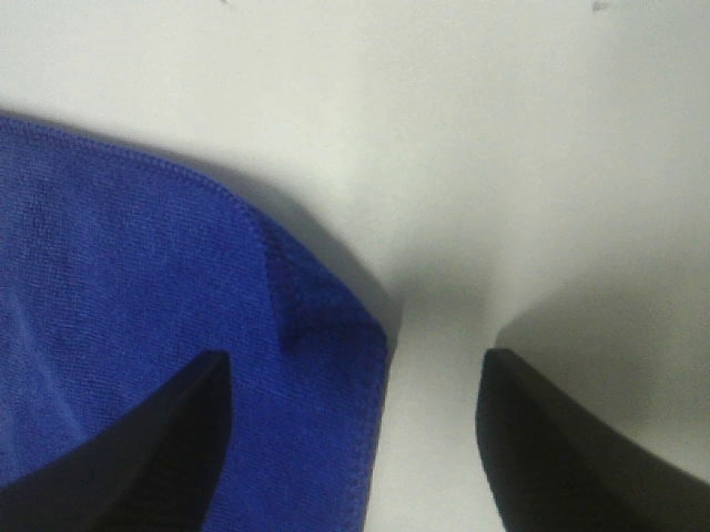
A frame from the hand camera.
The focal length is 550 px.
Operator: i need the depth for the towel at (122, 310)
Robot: 16.6 cm
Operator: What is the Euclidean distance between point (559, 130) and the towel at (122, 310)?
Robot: 13.0 cm
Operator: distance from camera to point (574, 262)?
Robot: 11.7 cm
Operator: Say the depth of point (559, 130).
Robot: 11.3 cm
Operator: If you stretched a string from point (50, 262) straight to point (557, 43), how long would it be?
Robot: 15.4 cm
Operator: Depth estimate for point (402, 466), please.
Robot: 14.2 cm
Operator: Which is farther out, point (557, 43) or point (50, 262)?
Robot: point (50, 262)
